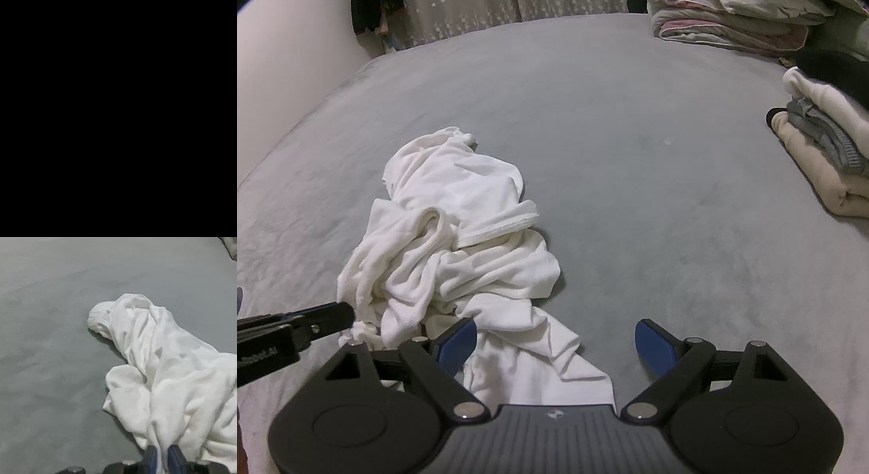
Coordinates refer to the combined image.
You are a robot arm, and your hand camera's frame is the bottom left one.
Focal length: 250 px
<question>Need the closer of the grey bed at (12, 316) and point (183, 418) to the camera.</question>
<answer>point (183, 418)</answer>
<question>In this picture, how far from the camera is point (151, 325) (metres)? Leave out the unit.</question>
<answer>0.280</answer>
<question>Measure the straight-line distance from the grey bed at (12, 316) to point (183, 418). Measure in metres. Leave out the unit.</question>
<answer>0.262</answer>
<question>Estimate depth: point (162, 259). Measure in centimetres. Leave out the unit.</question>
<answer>58.8</answer>
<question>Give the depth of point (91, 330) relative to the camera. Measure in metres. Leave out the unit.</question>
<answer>0.304</answer>
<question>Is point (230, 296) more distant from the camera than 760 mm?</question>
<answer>no</answer>
